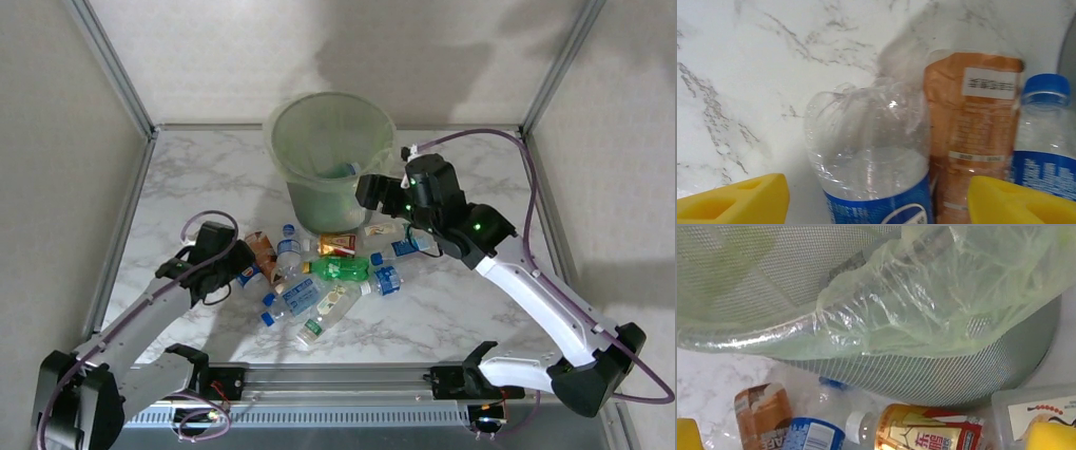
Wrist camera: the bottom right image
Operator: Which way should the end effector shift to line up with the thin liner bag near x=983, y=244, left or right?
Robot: Right.
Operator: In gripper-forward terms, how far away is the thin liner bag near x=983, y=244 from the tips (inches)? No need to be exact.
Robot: 2 inches.
